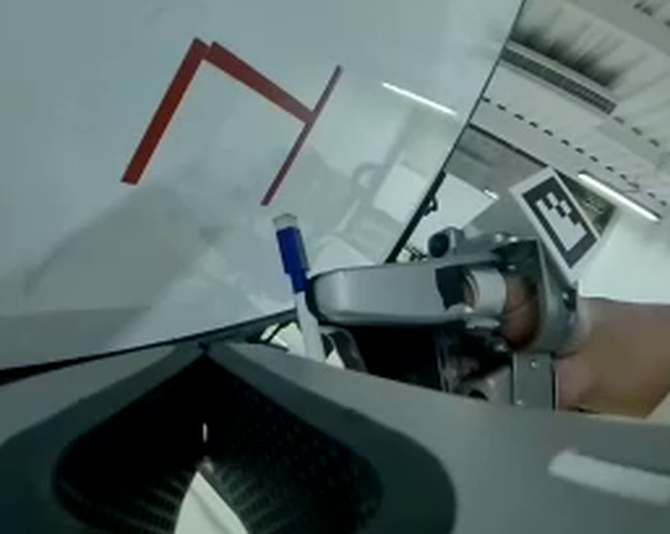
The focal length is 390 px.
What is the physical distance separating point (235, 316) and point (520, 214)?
27.4cm

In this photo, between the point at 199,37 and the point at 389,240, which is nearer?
the point at 199,37

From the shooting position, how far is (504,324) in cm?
24.0

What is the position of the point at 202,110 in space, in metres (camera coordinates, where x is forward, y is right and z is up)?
(0.185, -0.067, 0.081)

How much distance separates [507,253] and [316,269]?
1.021ft

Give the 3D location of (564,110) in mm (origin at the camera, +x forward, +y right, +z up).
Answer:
(3353, 2130, 1257)

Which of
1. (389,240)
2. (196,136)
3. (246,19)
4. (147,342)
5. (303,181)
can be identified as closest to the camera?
(246,19)

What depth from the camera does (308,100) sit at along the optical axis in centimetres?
26.7

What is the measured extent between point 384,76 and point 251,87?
193 millimetres

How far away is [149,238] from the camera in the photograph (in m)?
0.214

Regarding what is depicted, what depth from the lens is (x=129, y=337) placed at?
0.861 feet

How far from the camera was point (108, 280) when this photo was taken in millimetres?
207

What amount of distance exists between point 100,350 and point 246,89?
201 mm

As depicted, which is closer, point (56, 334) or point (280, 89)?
point (56, 334)

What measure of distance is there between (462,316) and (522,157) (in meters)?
4.387

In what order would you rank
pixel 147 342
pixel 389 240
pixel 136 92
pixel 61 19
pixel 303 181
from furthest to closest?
pixel 389 240, pixel 303 181, pixel 147 342, pixel 136 92, pixel 61 19

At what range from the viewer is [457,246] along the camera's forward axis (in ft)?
0.915

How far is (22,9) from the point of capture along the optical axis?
0.081 metres

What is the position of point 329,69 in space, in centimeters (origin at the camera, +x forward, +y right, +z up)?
(26.6, 0.2, 14.1)

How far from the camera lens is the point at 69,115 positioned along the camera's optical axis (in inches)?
4.83

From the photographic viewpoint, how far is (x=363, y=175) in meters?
0.467

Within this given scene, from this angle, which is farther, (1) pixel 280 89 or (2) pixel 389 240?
(2) pixel 389 240

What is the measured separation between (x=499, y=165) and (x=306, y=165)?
429.6 cm
